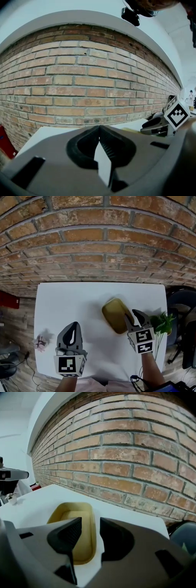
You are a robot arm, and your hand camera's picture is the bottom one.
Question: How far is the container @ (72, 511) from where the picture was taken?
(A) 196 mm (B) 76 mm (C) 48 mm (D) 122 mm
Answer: A

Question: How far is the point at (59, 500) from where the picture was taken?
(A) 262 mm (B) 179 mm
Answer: A

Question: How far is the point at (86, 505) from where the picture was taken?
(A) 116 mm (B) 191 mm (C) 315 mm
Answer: B

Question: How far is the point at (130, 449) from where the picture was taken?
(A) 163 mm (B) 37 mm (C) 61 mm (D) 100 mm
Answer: A

